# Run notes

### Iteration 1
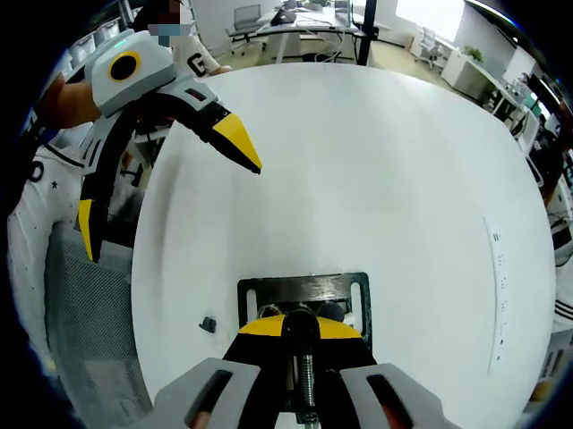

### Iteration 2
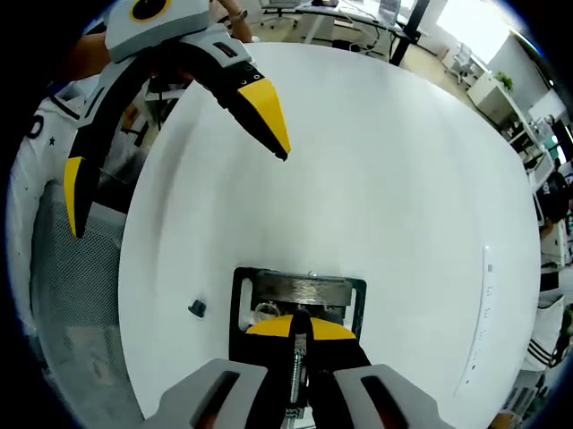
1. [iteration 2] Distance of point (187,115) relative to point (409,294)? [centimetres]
Estimated: 41.4 cm.
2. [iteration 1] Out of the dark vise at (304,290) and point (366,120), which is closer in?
The dark vise at (304,290) is closest.
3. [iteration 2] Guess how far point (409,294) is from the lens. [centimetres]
Its depth is about 19.3 cm.
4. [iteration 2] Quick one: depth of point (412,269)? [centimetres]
20.0 cm from the camera.
